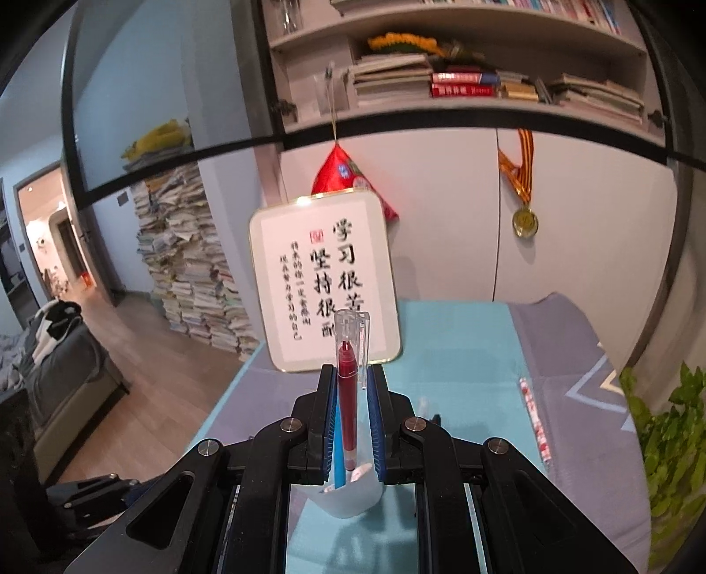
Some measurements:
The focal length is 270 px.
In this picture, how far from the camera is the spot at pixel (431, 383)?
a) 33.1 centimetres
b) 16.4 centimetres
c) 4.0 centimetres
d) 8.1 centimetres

a)

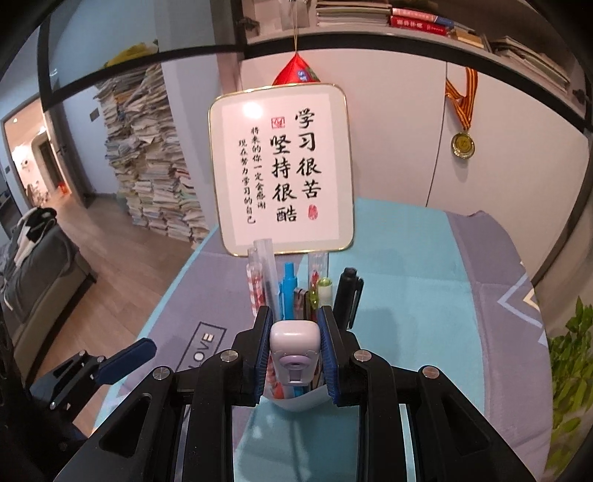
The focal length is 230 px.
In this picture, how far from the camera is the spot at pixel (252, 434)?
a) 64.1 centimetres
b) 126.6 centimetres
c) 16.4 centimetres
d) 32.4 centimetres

c)

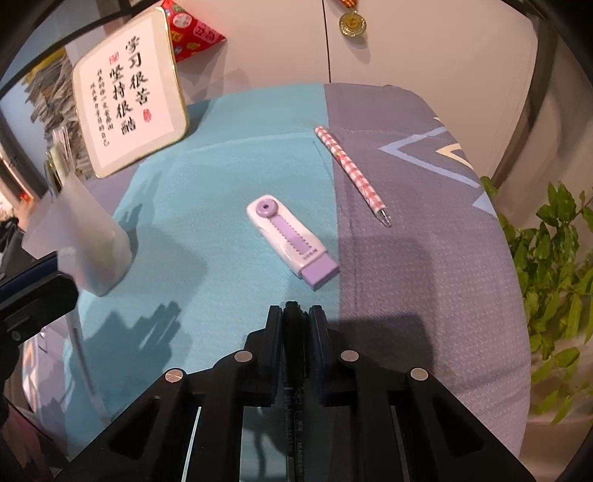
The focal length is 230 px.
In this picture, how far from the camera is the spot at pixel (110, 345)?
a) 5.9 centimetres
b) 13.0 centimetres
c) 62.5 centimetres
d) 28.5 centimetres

b)

